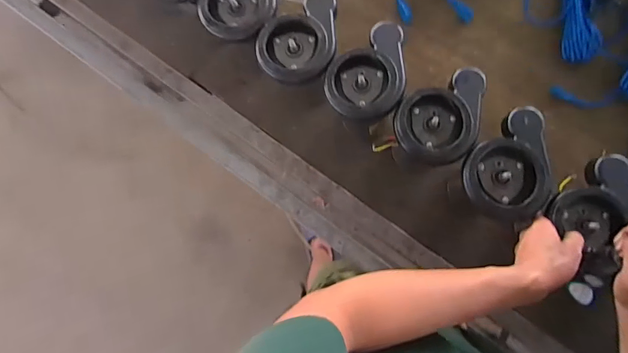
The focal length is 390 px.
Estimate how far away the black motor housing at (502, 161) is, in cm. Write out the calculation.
Endpoints: (523, 106), (523, 226)
Physical size ≈ 17.9 cm
Size in pixels = 226 − 106 = 120 px
Distance from the camera = focal length × physical size ÷ size in pixels = 390 × 17.9 ÷ 120 = 58.2 cm
